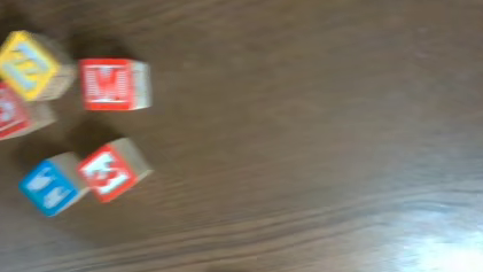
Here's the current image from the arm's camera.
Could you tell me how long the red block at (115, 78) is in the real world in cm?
4.2

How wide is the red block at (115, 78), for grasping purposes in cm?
3.0

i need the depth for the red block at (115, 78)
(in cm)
22.7

